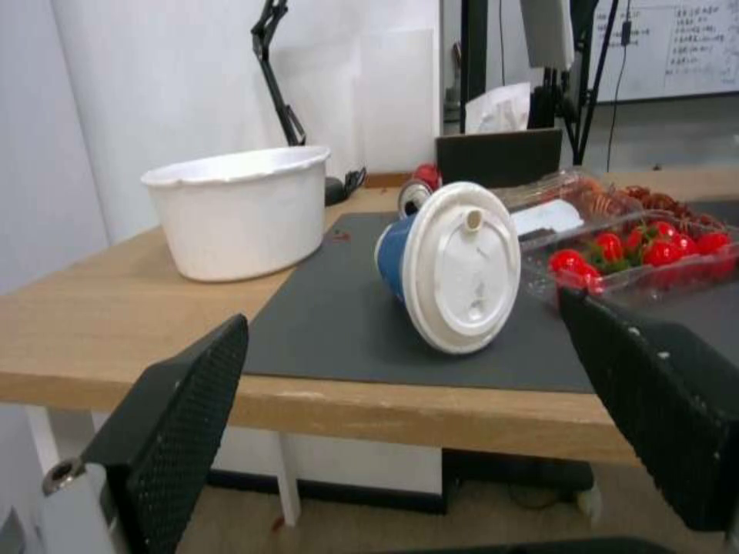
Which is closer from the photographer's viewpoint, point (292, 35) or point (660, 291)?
point (660, 291)

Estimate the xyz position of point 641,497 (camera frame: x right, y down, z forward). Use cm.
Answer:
(81.7, 48.5, 111.3)

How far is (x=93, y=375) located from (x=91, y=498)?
280mm

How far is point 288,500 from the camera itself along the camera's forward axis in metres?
1.114

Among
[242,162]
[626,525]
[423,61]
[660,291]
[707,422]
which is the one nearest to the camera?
[707,422]

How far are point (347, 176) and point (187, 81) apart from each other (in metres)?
0.441

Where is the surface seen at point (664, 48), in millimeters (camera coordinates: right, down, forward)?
(1732, -1016, 2174)

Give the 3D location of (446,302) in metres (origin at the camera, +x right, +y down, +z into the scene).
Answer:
(0.051, 0.011, 0.244)

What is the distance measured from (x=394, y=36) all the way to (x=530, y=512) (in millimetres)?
1037

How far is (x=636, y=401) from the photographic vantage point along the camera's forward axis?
3.37 inches

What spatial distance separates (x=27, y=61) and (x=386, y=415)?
101.2 cm

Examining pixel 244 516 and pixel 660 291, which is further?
pixel 244 516

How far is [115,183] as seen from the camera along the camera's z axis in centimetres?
98.8

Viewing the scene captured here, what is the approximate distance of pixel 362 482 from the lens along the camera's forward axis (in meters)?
1.155

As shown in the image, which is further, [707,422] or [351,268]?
[351,268]

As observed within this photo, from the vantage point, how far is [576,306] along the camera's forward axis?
0.358 feet

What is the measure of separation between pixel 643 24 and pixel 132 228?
2.705 metres

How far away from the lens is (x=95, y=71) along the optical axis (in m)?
0.912

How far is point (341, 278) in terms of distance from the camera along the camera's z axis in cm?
40.6

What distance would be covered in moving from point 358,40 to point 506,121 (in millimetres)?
331

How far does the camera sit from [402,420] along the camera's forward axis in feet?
0.759

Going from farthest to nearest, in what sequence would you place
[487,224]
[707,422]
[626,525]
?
[626,525] → [487,224] → [707,422]

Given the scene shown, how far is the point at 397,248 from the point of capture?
11.75 inches
